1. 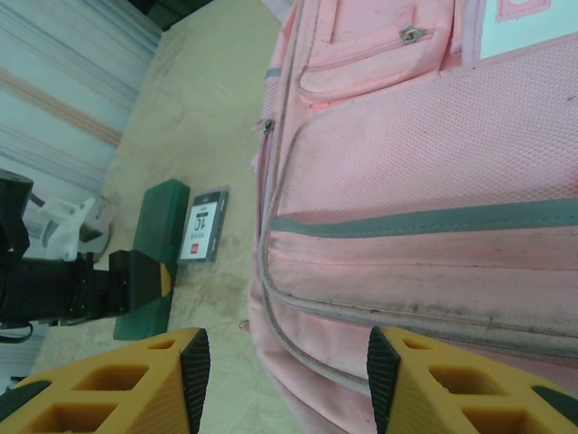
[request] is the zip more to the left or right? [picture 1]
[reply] right
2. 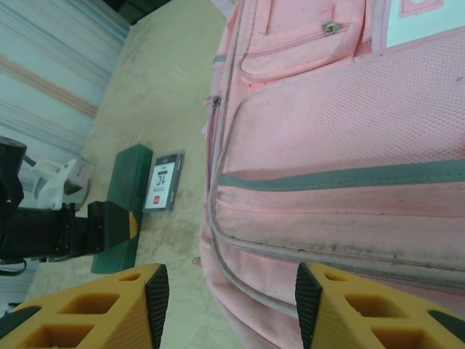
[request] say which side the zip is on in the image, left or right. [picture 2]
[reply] right
